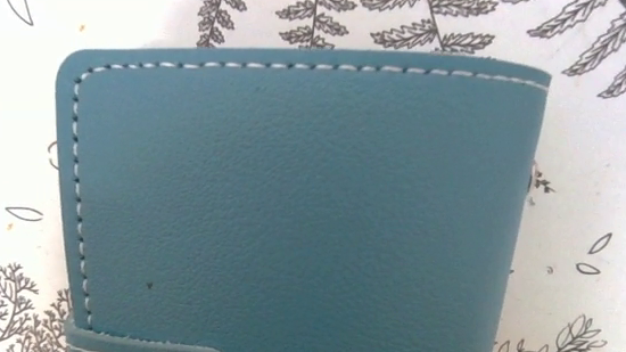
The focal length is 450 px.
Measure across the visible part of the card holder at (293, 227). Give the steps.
Real size ~ 6.7 cm
Opposite edges: (69, 280), (507, 280)
Apparent size = 507 - 69 = 438 px
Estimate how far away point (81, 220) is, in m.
0.07
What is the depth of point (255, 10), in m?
0.08
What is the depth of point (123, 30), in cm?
8.2
